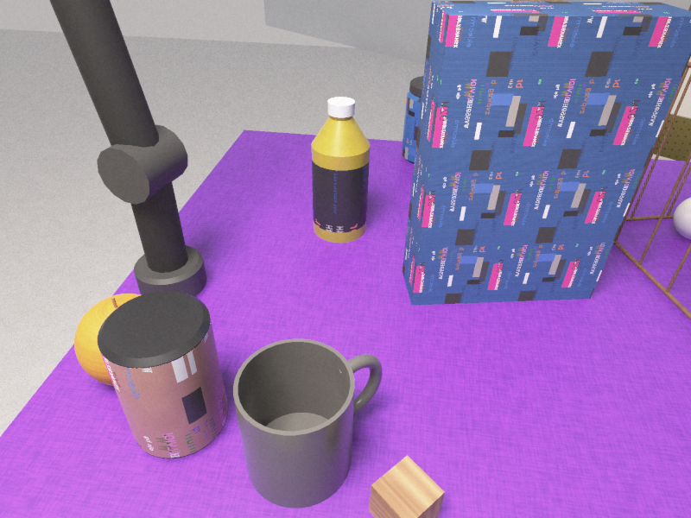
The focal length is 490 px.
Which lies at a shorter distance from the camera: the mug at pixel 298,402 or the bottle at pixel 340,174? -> The mug.
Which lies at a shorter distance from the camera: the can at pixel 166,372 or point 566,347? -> The can at pixel 166,372.
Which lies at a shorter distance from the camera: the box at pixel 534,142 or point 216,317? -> The box at pixel 534,142.
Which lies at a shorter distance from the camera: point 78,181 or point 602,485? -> Point 602,485.
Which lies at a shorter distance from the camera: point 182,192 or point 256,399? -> Point 256,399.
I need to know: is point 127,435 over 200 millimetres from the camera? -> Yes.
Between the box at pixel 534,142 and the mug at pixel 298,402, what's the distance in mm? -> 294 millimetres.
